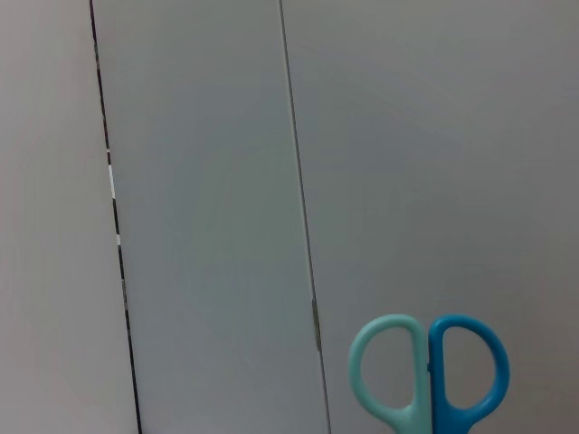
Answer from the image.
Check which of the point at (257, 208) and the point at (406, 71) is farther from the camera.
the point at (257, 208)
Report the depth difference of the point at (156, 230) with respect to the point at (320, 356). (Unit: centimetres)
21.3 cm
Can you tell how far the point at (455, 296) is from the camera (centimetres)?
38.7 cm
How far does the camera sit from the point at (369, 149) (centimetres)?
43.3 cm
If I'm looking through this camera, how far away is the point at (109, 211) (centimetres)?
78.9 cm
